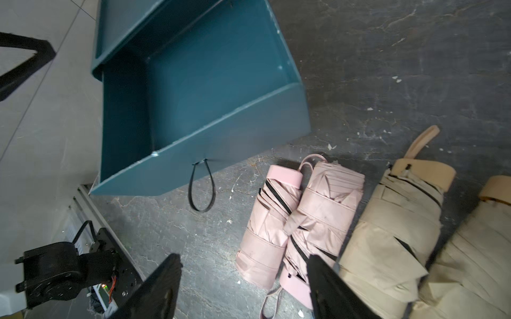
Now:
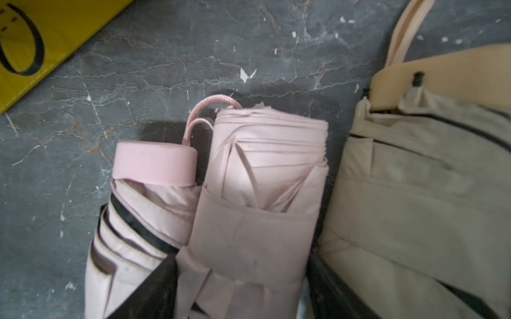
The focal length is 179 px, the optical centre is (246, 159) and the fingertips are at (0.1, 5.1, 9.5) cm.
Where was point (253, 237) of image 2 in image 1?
[326, 208]
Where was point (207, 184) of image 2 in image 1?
[310, 187]
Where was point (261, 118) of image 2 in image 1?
[336, 168]
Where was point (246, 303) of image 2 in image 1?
[320, 230]
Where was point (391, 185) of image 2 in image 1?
[387, 203]
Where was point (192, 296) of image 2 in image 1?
[298, 224]
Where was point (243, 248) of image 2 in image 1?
[321, 211]
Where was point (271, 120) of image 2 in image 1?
[340, 170]
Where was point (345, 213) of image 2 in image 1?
[369, 213]
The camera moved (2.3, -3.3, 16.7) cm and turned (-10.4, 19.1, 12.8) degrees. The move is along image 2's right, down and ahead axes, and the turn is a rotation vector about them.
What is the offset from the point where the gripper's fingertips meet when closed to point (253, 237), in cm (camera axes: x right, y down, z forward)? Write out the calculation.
In image 1: (326, 208)
Lens distortion: small
Corrected for the turn = (326, 208) rotated by (10.4, -19.1, -12.8) degrees = (265, 161)
Parallax in y = 161 − 237 = -76 px
Pixels from centre = 161 − 159 = 2 px
Depth = (focal length × move down − pixels from centre × move ahead) ÷ parallax = (179 × (-3.3) − 2 × 16.7) ÷ (-76) = (-590.7 − 33.4) ÷ (-76) = -624.1 ÷ (-76) = 8.2 cm
Right of the camera ≈ 0.4 cm
Down from the camera ≈ 3.3 cm
From the fingertips = (right, down, depth) − fingertips = (0.4, 3.3, 8.2) − (0.1, 5.1, 9.5) = (0.3, -1.8, -1.3) cm
Would the fingertips close on that exact spot? no
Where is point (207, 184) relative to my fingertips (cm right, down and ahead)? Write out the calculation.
In image 1: (310, 187)
Lens distortion: small
Corrected for the turn = (310, 187) rotated by (10.4, -19.1, -12.8) degrees = (249, 146)
Parallax in x = 249 − 207 = 42 px
Pixels from centre = 249 − 246 = 3 px
Depth = (focal length × move right − pixels from centre × move ahead) ÷ parallax = (179 × 2.3 − 3 × 16.7) ÷ 42 = (411.7 − 50.1) ÷ 42 = 361.6 ÷ 42 = 8.6 cm
Right of the camera = (x − centre x) × depth ÷ focal length = (207 − 246) × 8.6 ÷ 179 = -1.9 cm
Down from the camera = (y − centre y) × depth ÷ focal length = (184 − 159) × 8.6 ÷ 179 = 1.2 cm
From the fingertips = (right, down, depth) − fingertips = (-1.9, 1.2, 8.6) − (0.1, 5.1, 9.5) = (-2.0, -3.9, -0.9) cm
Would the fingertips close on that exact spot? no
